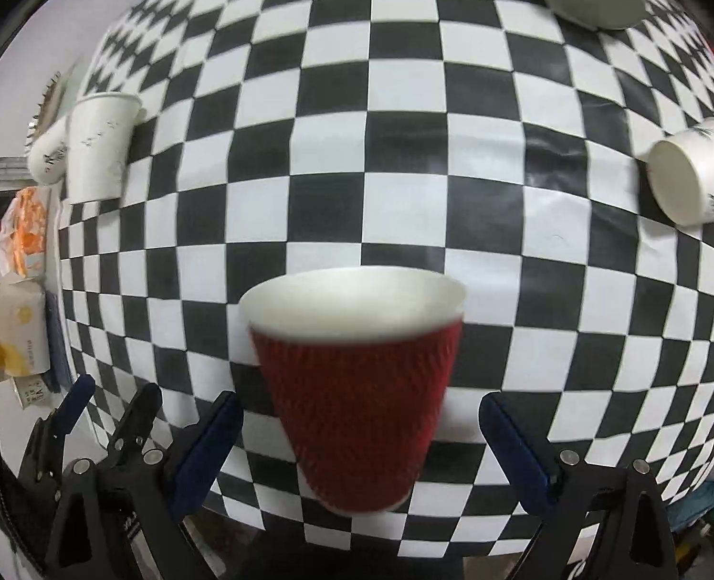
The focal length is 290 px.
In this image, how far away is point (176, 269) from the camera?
0.190 metres

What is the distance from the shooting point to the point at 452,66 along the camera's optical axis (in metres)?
0.134

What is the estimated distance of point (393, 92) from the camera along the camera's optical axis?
0.145 metres

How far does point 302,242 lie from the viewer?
0.551ft

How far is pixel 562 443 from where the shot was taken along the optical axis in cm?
15.0

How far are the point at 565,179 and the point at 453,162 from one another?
7.0 cm

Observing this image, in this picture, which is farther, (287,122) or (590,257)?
(287,122)

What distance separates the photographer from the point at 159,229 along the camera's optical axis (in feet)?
0.622

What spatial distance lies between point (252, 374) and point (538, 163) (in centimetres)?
22.5

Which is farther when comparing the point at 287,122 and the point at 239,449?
the point at 239,449

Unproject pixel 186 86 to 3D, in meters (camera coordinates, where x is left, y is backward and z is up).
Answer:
(0.140, -0.169, 0.172)

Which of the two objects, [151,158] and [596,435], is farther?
[151,158]

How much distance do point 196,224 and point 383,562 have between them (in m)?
0.346

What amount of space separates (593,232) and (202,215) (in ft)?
0.826

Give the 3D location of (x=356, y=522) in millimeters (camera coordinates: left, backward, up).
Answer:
(1, -193, -197)

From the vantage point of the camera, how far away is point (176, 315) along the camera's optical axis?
19.6 centimetres

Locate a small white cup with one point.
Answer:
[696, 173]

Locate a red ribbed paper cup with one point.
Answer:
(358, 392)

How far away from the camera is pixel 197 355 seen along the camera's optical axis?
0.646 feet
